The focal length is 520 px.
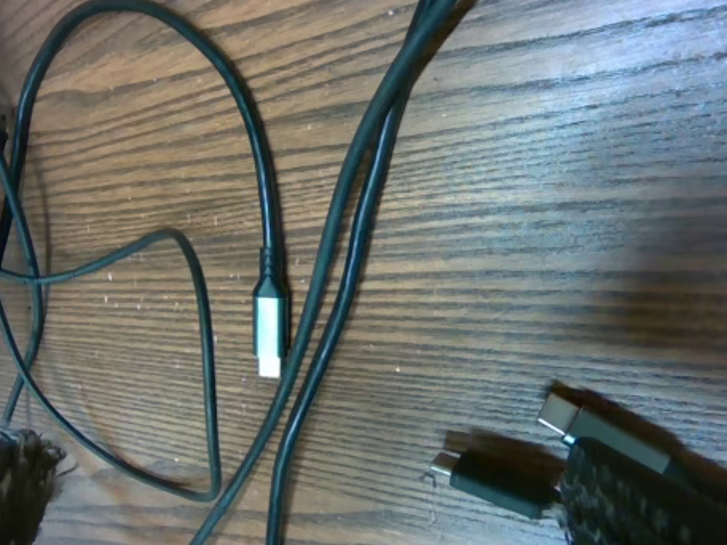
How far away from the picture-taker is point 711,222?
0.379 feet

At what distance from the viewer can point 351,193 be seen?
0.151 meters

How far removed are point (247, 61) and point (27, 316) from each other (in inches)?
6.88

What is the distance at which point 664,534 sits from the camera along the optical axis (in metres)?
0.075

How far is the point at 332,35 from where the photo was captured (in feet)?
0.479

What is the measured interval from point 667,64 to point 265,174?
0.106m

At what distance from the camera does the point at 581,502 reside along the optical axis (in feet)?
0.310

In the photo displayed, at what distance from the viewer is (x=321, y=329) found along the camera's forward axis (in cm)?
16.3

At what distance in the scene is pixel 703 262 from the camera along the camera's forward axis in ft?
0.385

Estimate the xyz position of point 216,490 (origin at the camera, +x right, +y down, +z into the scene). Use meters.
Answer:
(-0.058, 0.085, 0.196)

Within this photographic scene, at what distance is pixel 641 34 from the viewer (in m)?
0.116

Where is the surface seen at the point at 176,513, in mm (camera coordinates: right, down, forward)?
(-79, 102, 211)

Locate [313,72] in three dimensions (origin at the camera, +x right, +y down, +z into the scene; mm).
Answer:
(-15, -59, 150)

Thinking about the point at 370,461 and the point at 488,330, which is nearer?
the point at 488,330

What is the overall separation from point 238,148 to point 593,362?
0.395 ft

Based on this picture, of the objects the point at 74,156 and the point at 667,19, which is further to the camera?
the point at 74,156

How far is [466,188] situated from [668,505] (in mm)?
84

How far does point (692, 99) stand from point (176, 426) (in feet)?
0.639

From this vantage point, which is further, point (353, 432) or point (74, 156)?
point (74, 156)

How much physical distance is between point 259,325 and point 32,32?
164 millimetres

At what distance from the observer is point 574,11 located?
120 mm

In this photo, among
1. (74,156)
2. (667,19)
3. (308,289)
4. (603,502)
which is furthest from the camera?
(74,156)

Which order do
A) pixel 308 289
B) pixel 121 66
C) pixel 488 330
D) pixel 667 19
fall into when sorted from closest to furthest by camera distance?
pixel 667 19
pixel 488 330
pixel 308 289
pixel 121 66
